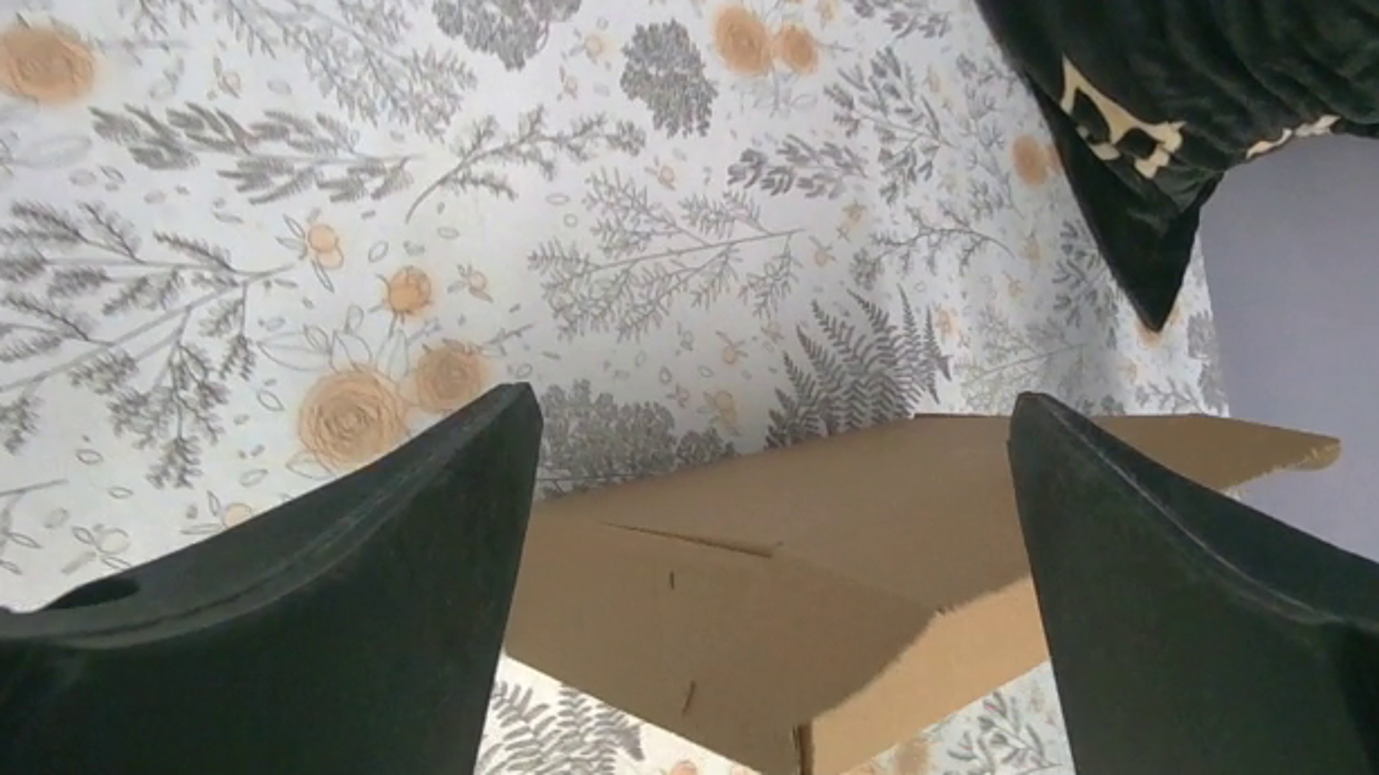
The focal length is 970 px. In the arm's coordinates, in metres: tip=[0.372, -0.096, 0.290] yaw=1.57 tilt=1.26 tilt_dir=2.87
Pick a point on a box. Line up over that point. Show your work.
Box: pixel (778, 598)
Spot straight below the gripper: (294, 496)
Error right in the image: about 0.080 m
Error up in the image: about -0.032 m
Image right, in the arm's axes = (cos(yaw), sin(yaw)) = (cos(1.57), sin(1.57)) = (0.001, 1.000)
Image up, in the arm's axes = (-sin(yaw), cos(yaw)) = (-1.000, 0.001)
Move = error right * image right + error up * image up = 0.080 * (0.001, 1.000) + (-0.032) * (-1.000, 0.001) = (0.032, 0.080) m
Target = tip + move = (0.372, -0.096) + (0.032, 0.080) = (0.404, -0.016) m
Length of the move = sqrt(0.032^2 + 0.080^2) = 0.086 m
Lined up already (within 0.02 m)? 0.086 >= 0.02, so no
